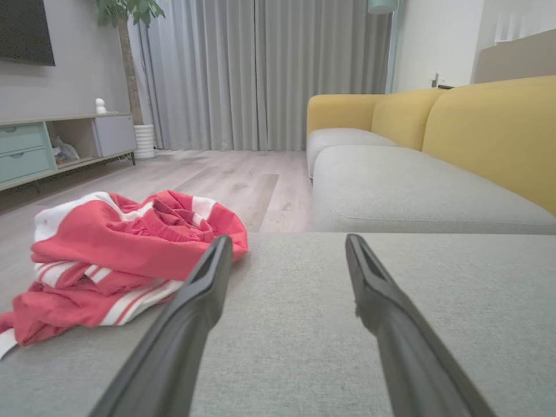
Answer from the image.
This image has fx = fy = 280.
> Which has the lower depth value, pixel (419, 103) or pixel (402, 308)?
Going with pixel (402, 308).
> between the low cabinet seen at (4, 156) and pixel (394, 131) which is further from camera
It would be pixel (394, 131).
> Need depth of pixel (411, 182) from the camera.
Roughly 0.77 meters from the viewpoint.
